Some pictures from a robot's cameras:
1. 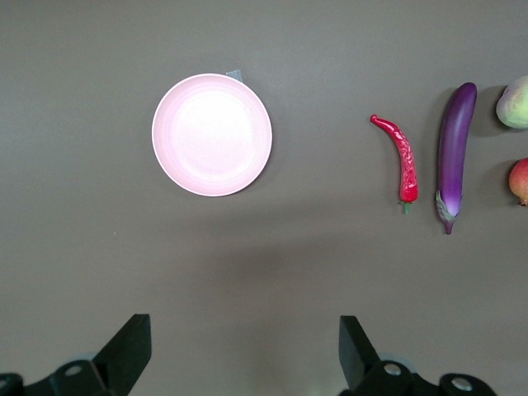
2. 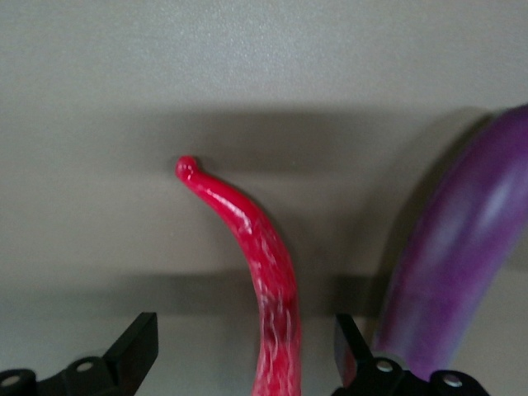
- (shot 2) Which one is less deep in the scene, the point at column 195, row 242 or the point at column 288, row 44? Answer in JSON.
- {"result": "point at column 288, row 44"}
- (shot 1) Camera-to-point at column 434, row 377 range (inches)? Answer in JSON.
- {"result_in": 24.6}
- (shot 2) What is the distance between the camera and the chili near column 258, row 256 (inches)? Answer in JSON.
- {"result_in": 6.1}
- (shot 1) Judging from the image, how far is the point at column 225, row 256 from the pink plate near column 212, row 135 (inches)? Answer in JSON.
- {"result_in": 8.6}
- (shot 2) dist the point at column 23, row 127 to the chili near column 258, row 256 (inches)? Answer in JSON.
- {"result_in": 5.0}
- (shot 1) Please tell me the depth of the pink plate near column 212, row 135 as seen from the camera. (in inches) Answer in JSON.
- {"result_in": 21.1}
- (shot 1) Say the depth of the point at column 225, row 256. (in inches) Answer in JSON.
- {"result_in": 23.1}
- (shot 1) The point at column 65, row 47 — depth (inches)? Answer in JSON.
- {"result_in": 20.6}
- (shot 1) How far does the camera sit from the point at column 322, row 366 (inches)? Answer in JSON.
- {"result_in": 24.6}
